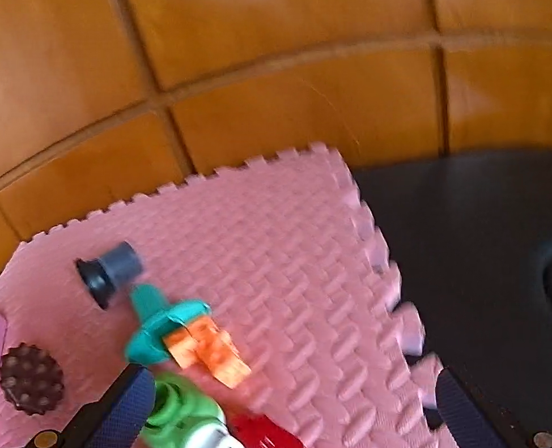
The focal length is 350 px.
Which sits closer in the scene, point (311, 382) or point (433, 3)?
point (311, 382)

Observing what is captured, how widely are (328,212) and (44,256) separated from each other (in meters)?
0.430

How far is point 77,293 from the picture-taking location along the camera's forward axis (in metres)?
0.352

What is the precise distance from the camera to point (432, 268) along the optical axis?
28.3cm

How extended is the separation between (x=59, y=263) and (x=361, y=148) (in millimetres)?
465

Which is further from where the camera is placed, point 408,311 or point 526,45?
point 526,45

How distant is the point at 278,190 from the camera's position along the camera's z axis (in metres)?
0.409

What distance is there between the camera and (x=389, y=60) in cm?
42.0

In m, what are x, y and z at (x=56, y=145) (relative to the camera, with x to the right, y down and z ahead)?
(-0.340, -0.131, 0.456)

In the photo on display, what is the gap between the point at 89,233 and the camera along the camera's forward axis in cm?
46.2

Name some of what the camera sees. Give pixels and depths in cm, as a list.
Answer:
- green plug (183, 423): 16.3 cm
- pink foam mat (302, 265): 29.9 cm

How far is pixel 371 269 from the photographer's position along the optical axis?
274mm

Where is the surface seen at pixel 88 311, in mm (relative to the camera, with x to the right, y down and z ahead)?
(-200, 87, 323)

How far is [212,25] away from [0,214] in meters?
0.502

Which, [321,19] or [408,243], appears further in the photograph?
[321,19]

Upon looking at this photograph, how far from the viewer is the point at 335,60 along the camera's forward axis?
0.422 meters

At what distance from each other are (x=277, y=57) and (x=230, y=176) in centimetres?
17.4

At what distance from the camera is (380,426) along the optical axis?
170 mm
